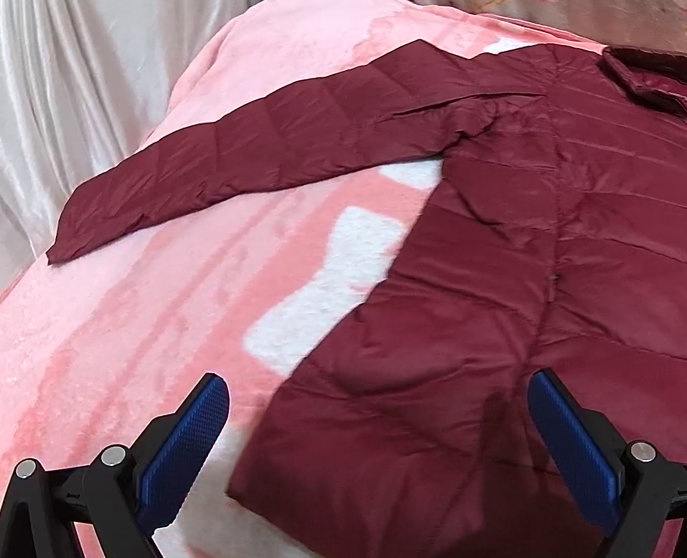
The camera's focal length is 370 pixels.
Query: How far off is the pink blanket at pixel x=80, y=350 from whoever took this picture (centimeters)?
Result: 19.5 cm
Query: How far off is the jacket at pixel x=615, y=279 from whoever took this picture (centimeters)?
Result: 13.9 cm
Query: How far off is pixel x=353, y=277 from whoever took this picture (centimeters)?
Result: 19.1 cm
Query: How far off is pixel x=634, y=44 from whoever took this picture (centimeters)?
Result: 33.8 cm
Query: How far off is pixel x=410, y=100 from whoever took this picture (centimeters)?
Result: 28.1 cm
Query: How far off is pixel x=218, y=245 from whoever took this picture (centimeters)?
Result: 23.2 cm
